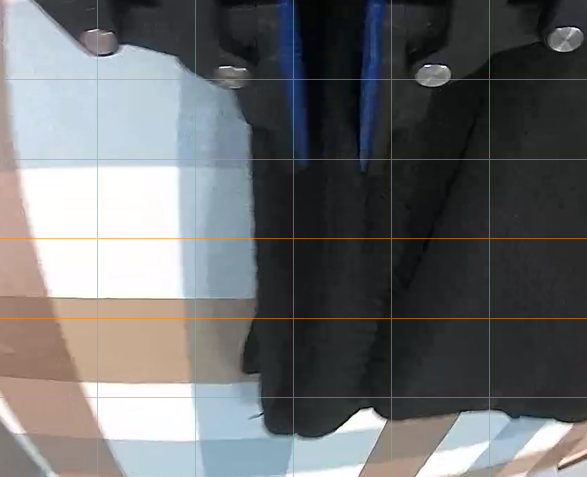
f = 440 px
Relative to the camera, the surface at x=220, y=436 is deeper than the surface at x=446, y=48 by 19.5 cm.
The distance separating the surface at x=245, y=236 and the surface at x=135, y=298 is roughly 6.1 cm.
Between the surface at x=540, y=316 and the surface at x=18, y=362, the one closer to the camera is the surface at x=540, y=316.
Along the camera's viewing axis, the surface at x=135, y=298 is 18.7 cm out.
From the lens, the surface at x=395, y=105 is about 8.9 cm away.
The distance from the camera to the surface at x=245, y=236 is 17.5 cm.
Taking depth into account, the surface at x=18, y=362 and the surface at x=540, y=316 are 28.0 cm apart.
